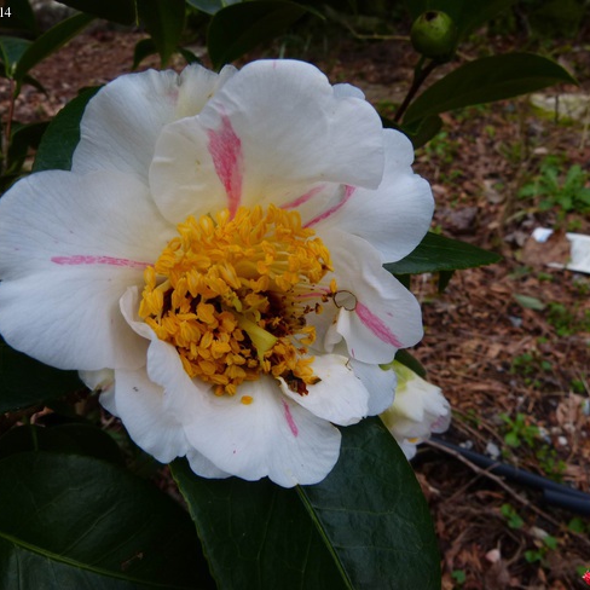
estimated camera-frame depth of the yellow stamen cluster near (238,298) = 26.2 centimetres
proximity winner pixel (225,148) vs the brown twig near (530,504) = pixel (225,148)
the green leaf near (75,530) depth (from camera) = 26.2 centimetres
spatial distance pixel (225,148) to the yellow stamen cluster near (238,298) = 3.9 centimetres
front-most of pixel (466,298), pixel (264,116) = pixel (264,116)
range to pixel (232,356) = 25.7 centimetres
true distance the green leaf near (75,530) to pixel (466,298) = 42.6 centimetres
